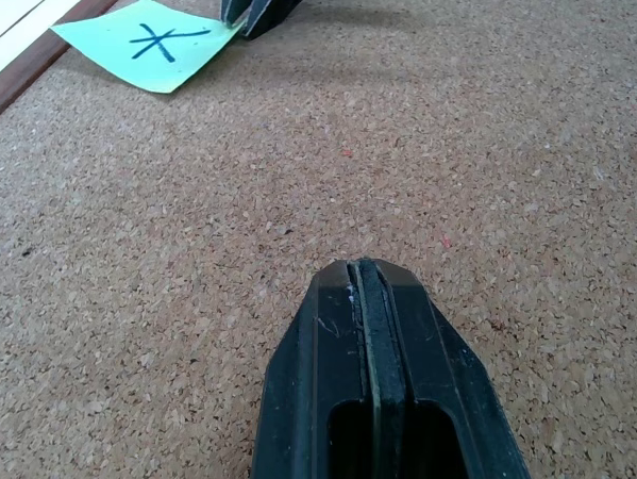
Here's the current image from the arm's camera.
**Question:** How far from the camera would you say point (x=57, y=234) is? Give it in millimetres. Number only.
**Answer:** 130

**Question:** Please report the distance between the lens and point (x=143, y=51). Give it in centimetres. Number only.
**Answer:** 19

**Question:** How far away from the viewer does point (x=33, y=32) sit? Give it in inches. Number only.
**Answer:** 8

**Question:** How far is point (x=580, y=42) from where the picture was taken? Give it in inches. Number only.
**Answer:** 6

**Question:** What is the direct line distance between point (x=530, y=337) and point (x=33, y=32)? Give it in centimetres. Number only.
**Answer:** 25

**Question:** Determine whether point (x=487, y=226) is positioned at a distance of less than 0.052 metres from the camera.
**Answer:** No.

